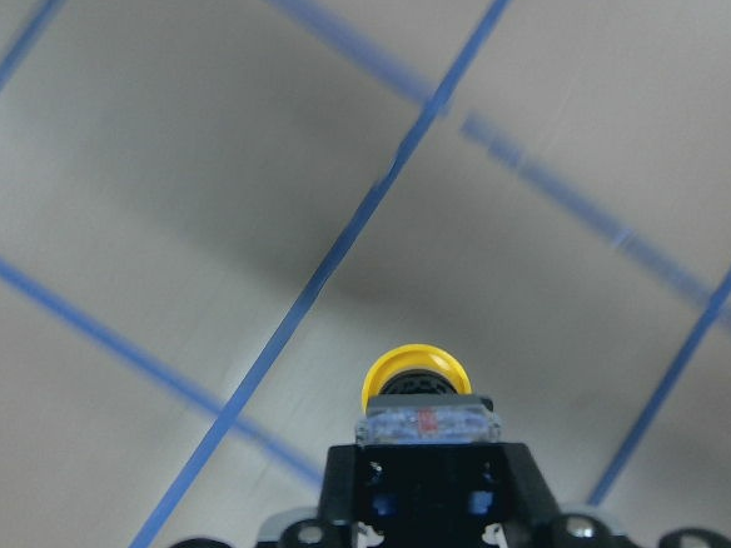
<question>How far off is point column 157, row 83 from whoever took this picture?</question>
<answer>Approximately 39.1 cm.</answer>
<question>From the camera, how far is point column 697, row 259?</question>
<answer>Approximately 41.9 cm.</answer>
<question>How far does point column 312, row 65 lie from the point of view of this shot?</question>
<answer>Approximately 39.9 cm.</answer>
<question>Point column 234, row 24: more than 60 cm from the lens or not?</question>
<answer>No.</answer>
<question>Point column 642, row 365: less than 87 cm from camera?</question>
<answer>Yes.</answer>
